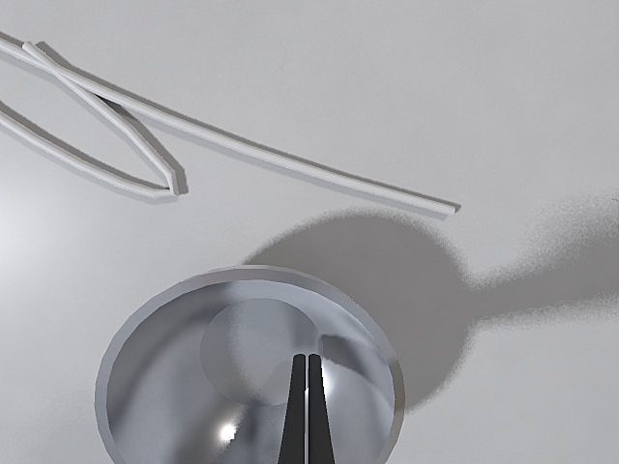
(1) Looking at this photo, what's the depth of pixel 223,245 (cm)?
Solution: about 11.5cm
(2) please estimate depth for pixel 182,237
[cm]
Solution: about 11.3cm
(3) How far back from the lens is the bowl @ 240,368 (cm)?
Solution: about 12.2cm
